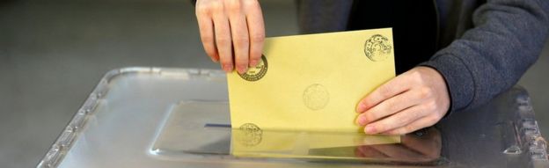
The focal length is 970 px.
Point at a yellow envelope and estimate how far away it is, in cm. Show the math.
Position in the image: (311, 81)
Edges: (230, 107), (392, 53)
Apparent size = sqrt((392 - 230)^2 + (107 - 53)^2) = 171 px
Physical size: about 20.0 cm
Depth = focal length * physical size / apparent size = 970 * 20.0 / 171 = 113.5 cm
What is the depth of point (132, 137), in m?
1.20
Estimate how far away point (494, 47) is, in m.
1.23
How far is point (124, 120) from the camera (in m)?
1.25
